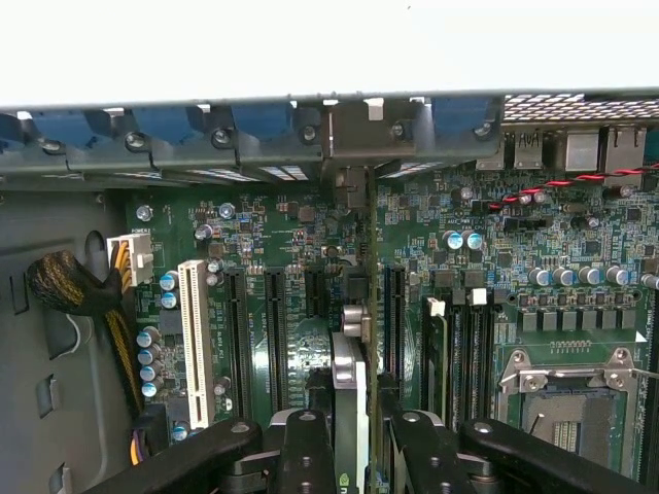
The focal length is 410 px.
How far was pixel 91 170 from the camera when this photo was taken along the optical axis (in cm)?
9.7

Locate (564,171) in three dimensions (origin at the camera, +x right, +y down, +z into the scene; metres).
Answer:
(0.105, -0.036, 0.179)

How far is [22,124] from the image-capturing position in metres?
0.09

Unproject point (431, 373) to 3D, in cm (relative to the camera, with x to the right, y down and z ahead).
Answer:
(5.5, 6.4, 21.4)

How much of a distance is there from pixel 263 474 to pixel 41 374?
0.11 m

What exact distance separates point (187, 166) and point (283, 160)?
2.3 centimetres

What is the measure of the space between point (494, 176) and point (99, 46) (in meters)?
0.19

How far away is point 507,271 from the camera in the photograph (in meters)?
0.21

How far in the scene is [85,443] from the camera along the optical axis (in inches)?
7.05

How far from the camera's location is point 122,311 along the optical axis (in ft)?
0.64

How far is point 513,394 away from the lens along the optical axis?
0.716ft

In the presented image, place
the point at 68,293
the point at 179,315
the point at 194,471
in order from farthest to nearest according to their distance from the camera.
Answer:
the point at 179,315, the point at 68,293, the point at 194,471

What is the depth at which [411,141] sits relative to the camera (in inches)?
3.77

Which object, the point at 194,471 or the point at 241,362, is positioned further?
the point at 241,362

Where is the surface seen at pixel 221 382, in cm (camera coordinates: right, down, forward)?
(-5.6, 6.9, 21.4)

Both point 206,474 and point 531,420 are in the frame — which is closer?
point 206,474

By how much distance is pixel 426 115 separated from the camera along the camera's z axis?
94mm

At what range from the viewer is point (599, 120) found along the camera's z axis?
0.17 meters

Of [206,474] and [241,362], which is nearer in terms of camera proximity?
[206,474]

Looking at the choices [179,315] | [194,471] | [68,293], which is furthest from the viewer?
[179,315]

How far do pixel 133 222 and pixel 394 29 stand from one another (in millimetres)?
187

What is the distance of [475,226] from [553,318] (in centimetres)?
6.4

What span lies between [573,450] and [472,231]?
138 millimetres
